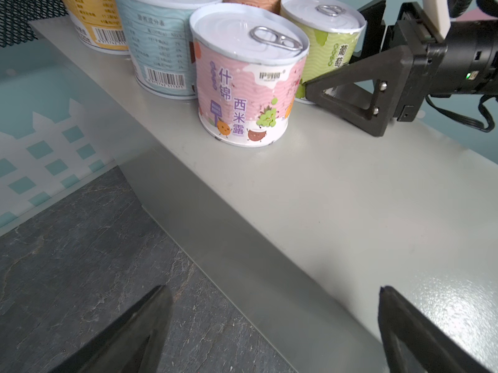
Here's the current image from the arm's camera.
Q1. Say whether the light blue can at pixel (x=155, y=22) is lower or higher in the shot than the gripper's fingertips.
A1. higher

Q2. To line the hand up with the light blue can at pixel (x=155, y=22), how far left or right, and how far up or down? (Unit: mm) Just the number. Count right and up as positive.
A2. -73, 112

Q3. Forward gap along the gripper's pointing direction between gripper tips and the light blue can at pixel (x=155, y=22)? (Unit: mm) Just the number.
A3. 102

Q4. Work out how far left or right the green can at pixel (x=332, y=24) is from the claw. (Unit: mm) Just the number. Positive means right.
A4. 50

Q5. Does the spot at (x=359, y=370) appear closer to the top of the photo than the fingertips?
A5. no

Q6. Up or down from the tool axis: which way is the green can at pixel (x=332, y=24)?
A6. up

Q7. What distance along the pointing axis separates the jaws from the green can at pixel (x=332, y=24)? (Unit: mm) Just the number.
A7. 138

